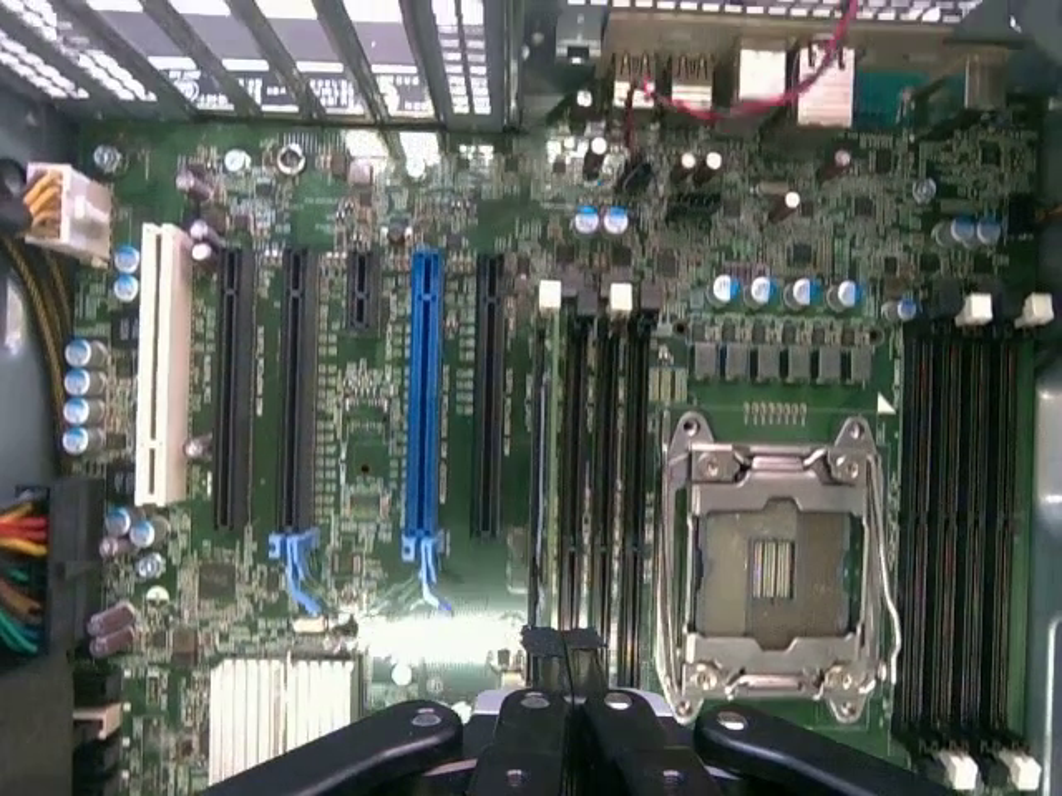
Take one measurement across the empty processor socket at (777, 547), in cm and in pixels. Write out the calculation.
Physical span: about 8.5 cm
Opposite edges: (775, 697), (780, 445)
Apparent span = sqrt((780 - 775)^2 + (697 - 445)^2) = 252 px
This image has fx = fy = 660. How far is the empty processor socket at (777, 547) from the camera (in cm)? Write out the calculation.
Distance from the camera = focal length * physical span / apparent span = 660 * 8.5 / 252 = 22.3 cm
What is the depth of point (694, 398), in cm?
22.1
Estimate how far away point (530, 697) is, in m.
0.102
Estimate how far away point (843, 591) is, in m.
0.220
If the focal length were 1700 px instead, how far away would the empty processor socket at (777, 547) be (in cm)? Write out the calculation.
Distance from the camera = focal length * physical span / apparent span = 1700 * 8.5 / 252 = 57.3 cm
